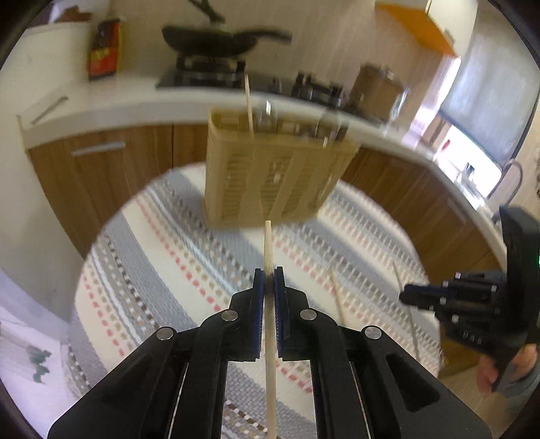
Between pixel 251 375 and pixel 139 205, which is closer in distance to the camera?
pixel 251 375

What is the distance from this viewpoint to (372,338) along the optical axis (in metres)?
0.060

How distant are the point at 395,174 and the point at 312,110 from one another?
537mm

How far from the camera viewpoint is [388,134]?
59.4 cm

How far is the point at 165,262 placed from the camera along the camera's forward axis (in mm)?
229

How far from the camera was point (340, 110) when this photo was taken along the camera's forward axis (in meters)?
0.564

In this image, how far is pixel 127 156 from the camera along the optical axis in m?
0.358

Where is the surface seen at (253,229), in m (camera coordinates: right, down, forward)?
(-0.023, 0.009, 0.297)

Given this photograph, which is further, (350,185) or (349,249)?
(350,185)

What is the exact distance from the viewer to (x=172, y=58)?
0.590 meters

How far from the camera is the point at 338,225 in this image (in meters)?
0.349

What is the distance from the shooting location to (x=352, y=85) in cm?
95.0

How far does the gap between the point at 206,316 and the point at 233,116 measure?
231 mm

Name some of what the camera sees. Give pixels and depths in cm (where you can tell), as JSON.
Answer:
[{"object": "basket", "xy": [270, 179], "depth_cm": 23.2}, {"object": "chopstick", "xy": [268, 249]}, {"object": "striped cloth", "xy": [175, 257], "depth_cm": 23.8}]

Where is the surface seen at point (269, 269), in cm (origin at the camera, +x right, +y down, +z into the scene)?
(0.0, 2.8, 12.4)

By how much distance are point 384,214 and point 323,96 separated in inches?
19.49

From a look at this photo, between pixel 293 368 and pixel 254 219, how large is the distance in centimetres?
19.7

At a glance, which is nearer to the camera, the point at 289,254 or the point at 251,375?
the point at 251,375
